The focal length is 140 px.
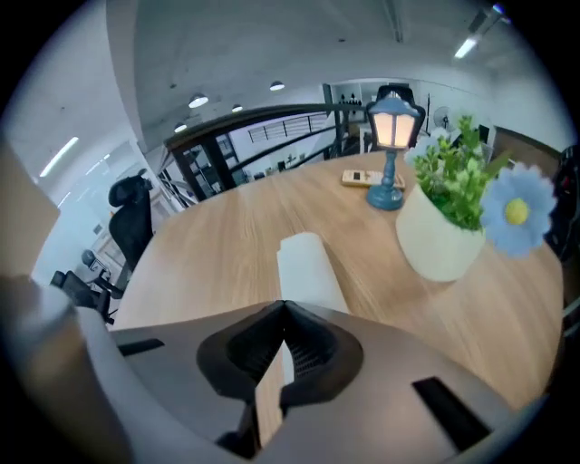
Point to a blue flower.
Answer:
(517, 211)

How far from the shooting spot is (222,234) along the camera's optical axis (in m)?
0.278

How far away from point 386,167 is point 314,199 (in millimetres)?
154

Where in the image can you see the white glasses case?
(308, 267)

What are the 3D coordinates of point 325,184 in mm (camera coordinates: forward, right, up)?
(331, 94, 125)

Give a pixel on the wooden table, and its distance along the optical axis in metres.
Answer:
[207, 236], 0.284 metres

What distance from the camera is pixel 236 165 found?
0.630 meters

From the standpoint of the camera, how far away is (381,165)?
0.366m

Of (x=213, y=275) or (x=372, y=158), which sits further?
(x=372, y=158)

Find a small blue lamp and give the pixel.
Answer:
(392,136)

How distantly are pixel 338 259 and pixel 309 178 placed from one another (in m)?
0.271

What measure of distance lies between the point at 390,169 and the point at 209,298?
1.171ft

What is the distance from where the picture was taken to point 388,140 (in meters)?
0.154

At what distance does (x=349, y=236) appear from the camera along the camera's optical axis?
0.662 ft

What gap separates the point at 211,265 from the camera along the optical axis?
0.724 ft

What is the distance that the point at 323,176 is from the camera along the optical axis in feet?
1.208

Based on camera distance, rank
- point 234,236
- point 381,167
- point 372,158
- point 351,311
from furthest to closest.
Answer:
point 372,158 → point 381,167 → point 234,236 → point 351,311

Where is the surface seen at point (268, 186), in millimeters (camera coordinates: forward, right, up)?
(395, -60, 141)

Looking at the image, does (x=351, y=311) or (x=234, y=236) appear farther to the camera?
(x=234, y=236)

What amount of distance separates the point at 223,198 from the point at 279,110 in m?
0.669

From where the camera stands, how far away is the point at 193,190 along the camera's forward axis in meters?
0.506
